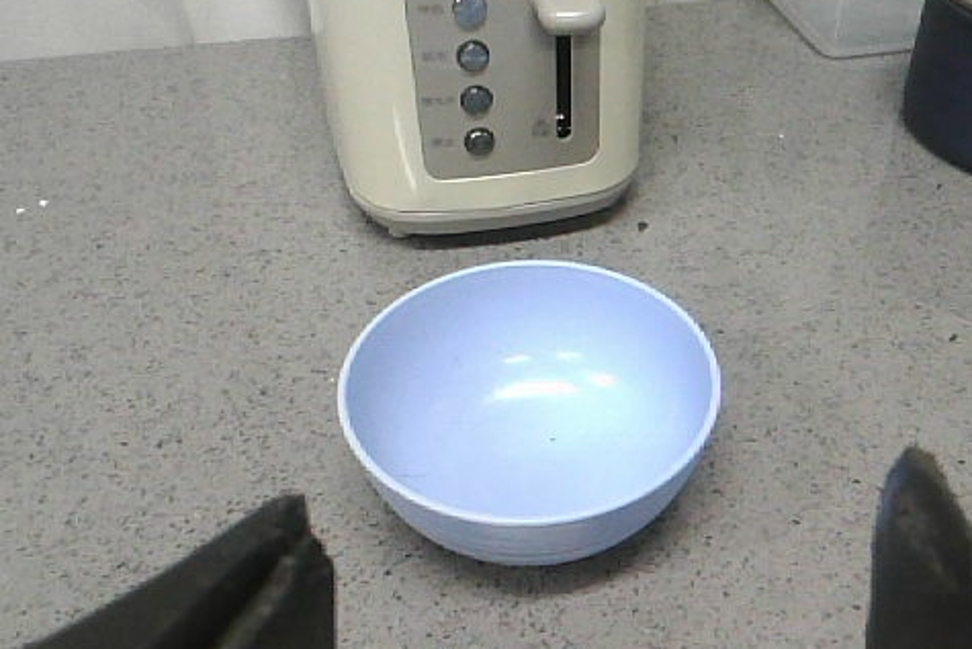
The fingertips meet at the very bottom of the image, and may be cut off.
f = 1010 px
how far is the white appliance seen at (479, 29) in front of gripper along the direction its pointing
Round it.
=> ~35 centimetres
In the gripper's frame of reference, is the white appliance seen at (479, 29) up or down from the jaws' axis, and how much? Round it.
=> 5 centimetres up
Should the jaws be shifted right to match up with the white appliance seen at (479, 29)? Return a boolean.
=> false
